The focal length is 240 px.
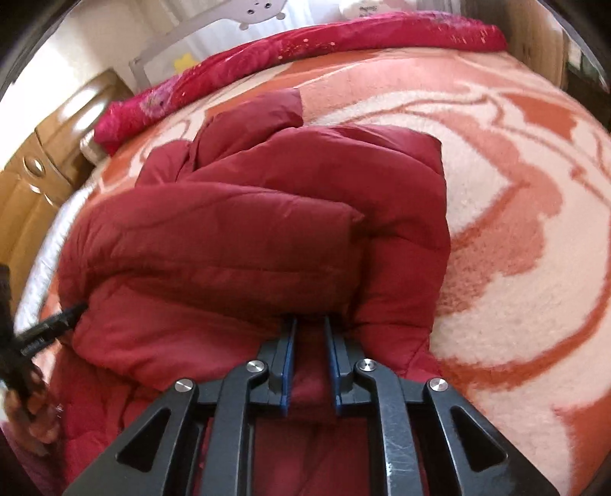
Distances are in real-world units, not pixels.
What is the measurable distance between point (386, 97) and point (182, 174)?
28.5 centimetres

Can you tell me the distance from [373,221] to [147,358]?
13.5 cm

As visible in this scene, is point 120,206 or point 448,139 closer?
point 120,206

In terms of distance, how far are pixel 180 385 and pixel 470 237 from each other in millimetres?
182

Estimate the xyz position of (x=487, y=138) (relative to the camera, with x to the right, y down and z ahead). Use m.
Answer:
(0.195, -0.135, 0.176)

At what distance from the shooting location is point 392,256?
107 mm

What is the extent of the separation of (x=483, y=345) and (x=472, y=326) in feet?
0.045

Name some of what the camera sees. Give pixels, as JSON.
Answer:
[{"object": "wooden cabinet", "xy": [34, 179]}]

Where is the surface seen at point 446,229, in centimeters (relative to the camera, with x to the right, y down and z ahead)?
(7.4, -1.7, 11.1)

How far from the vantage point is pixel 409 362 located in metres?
0.092

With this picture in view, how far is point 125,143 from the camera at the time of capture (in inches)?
28.75

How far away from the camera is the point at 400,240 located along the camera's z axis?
10.9 centimetres

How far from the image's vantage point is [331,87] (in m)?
0.318

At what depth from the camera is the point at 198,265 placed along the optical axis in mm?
105

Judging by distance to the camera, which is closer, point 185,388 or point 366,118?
point 185,388

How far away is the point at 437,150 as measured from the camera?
127 mm

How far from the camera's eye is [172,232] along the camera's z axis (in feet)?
0.346
